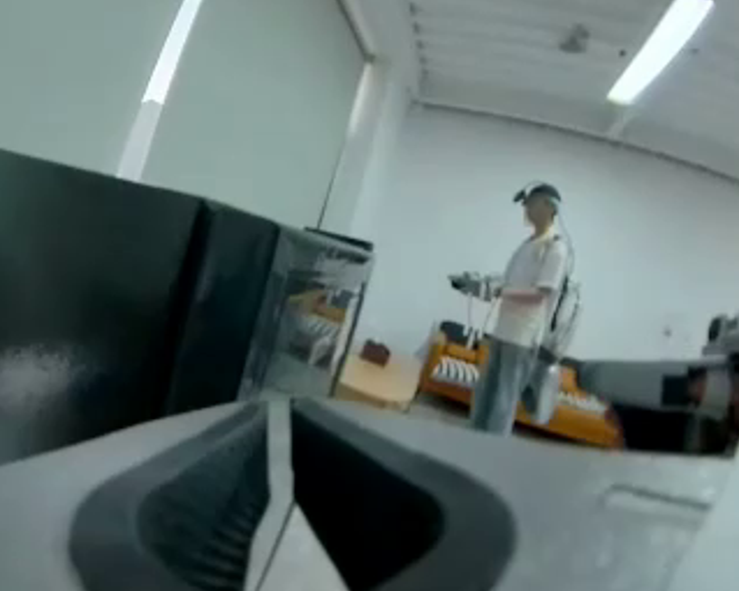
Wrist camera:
1. Give the 3D distance separating pixel (584, 177) and pixel (17, 232). [metres] Answer in JSON.
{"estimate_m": 4.3}
2. which is nearer, pixel (434, 360) or pixel (172, 107)
Answer in JSON.
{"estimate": "pixel (172, 107)"}
3. Depth of pixel (462, 378) from the viewer? [metres] Answer in JSON.
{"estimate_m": 3.1}
4. How far from pixel (536, 172) is pixel (462, 378)? [metres] Answer in JSON.
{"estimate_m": 2.2}
5. Which has more distance from the camera: pixel (584, 177) or pixel (17, 232)? Answer in JSON.
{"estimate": "pixel (584, 177)"}
6. Distance between pixel (434, 360) and pixel (462, 318) please
[metres] Answer in JSON.
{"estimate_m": 0.7}
7. What depth would a depth sensor at the camera report for pixel (536, 172)? [metres] Answer in JSON.
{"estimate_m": 3.5}
8. Is the gap between the camera and pixel (462, 318) smaller than 8 meters? Answer in JSON.
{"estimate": true}
